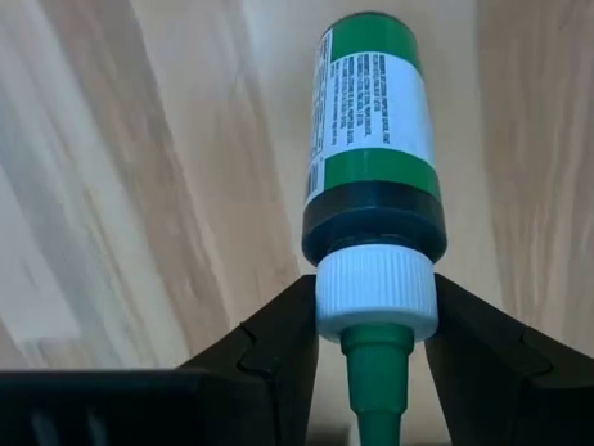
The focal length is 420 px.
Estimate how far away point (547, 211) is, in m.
0.19
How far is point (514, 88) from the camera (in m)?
0.17
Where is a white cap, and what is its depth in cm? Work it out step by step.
Position in the image: (374, 278)
Edge pixels: (316, 293), (434, 291)
Size in pixels = √((434 - 316)² + (293 - 291)²) = 118 px
Actual size ≈ 2.5 cm
Depth = focal length · actual size / size in pixels = 420 · 2.5 / 118 = 8.9 cm
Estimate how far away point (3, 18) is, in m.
0.17
